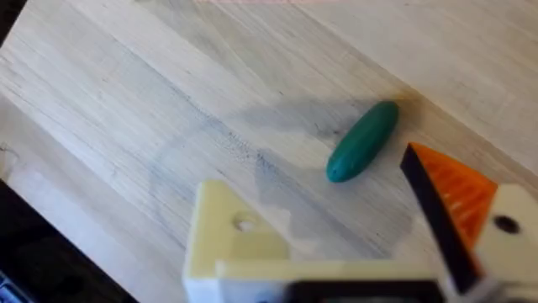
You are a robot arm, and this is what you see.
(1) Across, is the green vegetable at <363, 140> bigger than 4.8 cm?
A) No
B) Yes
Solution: A)
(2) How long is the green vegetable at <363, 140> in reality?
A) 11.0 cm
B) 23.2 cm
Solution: A)
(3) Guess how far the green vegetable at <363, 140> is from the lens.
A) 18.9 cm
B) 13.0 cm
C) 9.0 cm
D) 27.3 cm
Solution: D)
